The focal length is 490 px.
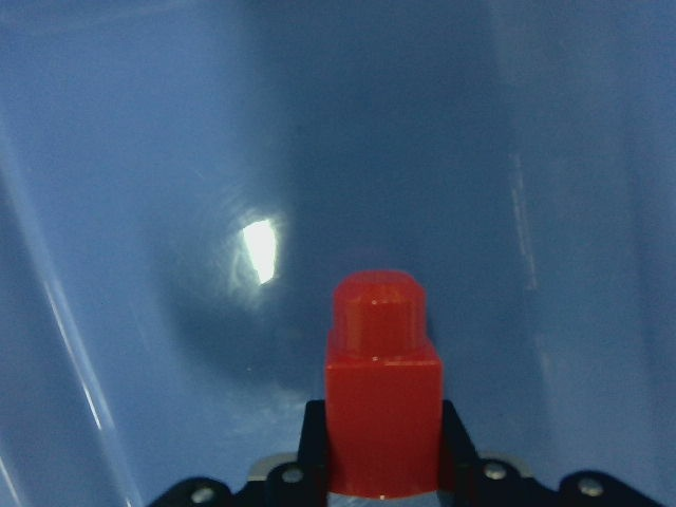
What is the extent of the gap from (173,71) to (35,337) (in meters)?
0.089

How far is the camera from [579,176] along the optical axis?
15.6cm

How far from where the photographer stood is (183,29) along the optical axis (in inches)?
5.53

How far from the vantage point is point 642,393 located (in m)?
0.172

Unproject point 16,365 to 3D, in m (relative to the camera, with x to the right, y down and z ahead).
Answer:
(-0.093, 0.032, 0.140)

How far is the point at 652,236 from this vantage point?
0.162 m

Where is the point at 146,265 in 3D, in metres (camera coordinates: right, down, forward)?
(-0.061, 0.003, 0.153)

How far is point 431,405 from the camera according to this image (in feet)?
0.421

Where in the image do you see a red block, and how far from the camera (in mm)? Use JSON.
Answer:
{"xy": [381, 421], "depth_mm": 128}

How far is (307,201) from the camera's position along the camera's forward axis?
0.153m

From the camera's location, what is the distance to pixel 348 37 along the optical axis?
0.144m

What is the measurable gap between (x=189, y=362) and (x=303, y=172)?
0.072m

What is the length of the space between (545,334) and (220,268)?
0.110 m

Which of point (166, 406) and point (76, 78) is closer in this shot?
point (76, 78)

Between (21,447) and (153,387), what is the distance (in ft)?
0.126

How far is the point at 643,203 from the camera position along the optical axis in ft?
0.523
